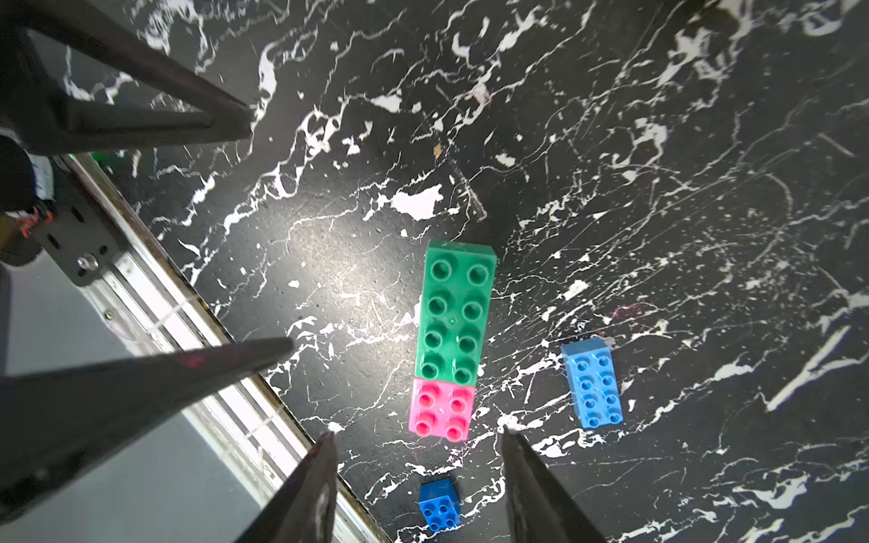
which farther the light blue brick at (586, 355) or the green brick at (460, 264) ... light blue brick
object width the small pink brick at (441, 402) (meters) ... 0.031
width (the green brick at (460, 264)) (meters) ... 0.031
